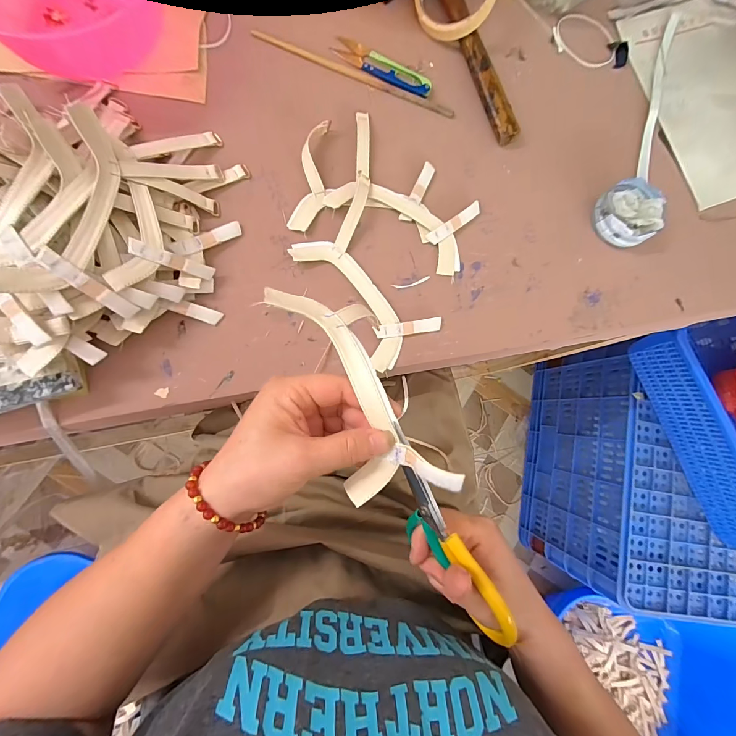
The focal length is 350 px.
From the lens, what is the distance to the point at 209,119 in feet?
1.22

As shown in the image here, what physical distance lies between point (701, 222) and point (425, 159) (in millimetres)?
354

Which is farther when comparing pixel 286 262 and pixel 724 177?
pixel 724 177

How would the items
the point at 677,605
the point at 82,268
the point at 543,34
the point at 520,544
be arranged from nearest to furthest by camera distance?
1. the point at 82,268
2. the point at 543,34
3. the point at 677,605
4. the point at 520,544

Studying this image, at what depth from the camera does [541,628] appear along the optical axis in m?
0.27

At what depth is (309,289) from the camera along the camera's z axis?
1.202 ft

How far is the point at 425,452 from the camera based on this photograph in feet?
1.38

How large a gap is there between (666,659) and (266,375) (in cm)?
144.2

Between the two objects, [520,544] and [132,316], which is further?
[520,544]

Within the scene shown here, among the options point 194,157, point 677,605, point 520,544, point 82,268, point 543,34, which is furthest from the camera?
point 520,544

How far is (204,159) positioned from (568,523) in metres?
1.05

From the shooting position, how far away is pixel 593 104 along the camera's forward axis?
1.439 ft

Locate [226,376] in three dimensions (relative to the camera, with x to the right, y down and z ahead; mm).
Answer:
(-138, 8, 346)

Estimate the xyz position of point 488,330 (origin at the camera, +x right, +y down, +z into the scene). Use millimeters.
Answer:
(132, -41, 389)

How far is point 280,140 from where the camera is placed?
0.38 meters

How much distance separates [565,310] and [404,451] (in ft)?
0.95

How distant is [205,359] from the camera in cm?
34.7

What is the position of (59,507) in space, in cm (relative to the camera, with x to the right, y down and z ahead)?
(-34.4, 15.6, 39.5)

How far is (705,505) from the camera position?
714 millimetres

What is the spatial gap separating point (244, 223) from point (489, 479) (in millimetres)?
1006

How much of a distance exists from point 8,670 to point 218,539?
0.15 meters

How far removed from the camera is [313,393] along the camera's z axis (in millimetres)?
223

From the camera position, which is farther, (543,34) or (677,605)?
(677,605)
